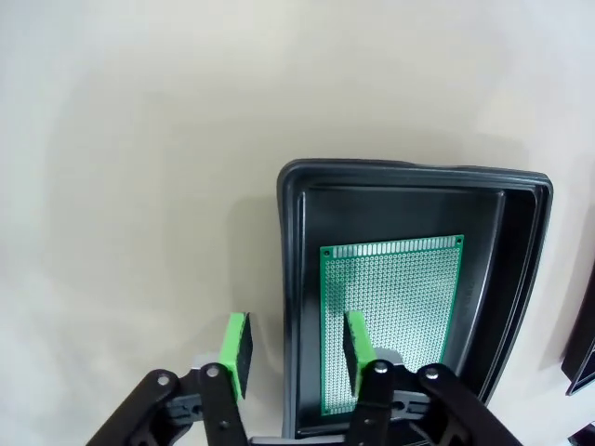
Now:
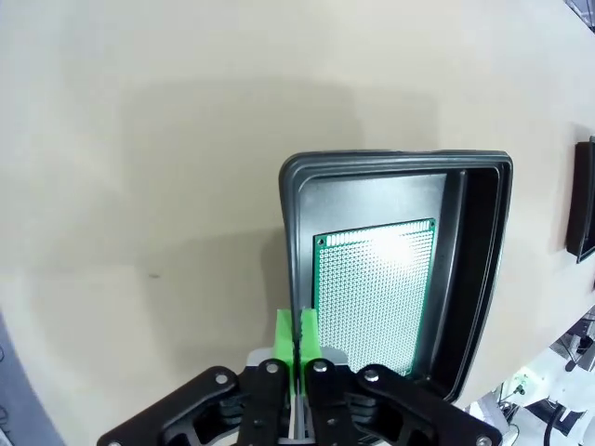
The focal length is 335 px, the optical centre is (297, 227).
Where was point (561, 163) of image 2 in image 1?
[565, 240]
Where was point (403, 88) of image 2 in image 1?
[76, 166]
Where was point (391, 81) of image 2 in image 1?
[59, 160]
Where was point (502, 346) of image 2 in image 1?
out of view
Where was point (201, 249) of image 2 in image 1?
out of view
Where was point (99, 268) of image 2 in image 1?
out of view
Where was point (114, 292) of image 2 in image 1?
out of view
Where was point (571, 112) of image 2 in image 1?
out of view
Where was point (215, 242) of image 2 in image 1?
out of view
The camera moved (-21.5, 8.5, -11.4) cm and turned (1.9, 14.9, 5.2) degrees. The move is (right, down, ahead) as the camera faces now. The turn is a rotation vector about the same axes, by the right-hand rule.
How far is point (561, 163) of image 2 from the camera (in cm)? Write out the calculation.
In image 1: (565, 240)
Lens distortion: too large to triangulate
Estimated depth: about 34.1 cm
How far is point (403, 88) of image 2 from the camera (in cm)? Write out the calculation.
In image 1: (76, 166)
Lens distortion: too large to triangulate
Estimated depth: about 21.8 cm
